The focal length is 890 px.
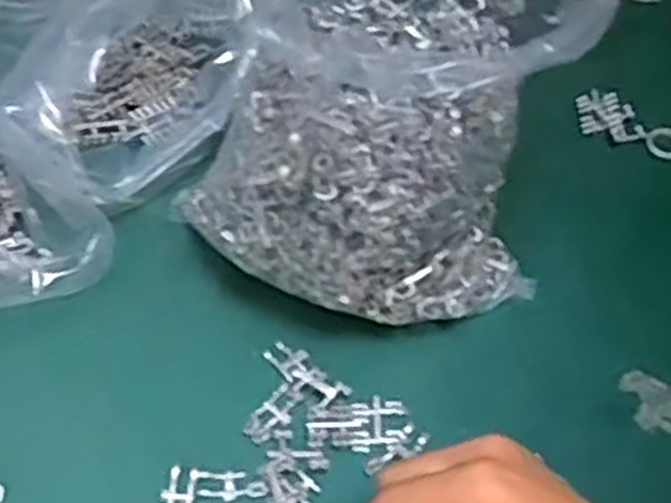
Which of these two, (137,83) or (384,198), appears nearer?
(384,198)

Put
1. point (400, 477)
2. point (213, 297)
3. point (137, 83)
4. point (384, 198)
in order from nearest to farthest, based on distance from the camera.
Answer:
point (400, 477) < point (384, 198) < point (213, 297) < point (137, 83)

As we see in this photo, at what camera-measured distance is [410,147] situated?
1.317 feet

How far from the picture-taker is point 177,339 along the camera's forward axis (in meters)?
0.472

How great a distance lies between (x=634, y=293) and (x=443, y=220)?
15.4cm

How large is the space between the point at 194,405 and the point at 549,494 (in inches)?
7.62

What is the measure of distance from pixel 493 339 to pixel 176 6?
11.70 inches

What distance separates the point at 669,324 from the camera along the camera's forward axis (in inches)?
18.77

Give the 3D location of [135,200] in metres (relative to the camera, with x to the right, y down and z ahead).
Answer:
(-0.115, -0.029, 0.511)

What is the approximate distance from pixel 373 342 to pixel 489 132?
13.0 centimetres

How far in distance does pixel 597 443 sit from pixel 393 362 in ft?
0.360

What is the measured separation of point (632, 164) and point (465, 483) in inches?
11.58

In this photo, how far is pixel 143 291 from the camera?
0.488m

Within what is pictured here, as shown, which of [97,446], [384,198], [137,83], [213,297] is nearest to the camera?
[384,198]

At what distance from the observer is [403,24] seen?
0.428 metres

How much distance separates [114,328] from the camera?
0.475 metres

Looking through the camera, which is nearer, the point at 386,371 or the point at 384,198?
the point at 384,198

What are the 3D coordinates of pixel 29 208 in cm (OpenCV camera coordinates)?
(-17.1, -2.4, 49.8)

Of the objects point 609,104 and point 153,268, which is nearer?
point 153,268

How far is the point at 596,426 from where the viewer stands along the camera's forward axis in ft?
1.483

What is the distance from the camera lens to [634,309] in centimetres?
49.0

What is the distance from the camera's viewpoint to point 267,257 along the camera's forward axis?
0.440m

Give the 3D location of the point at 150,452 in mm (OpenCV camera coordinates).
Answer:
(-90, 98, 434)
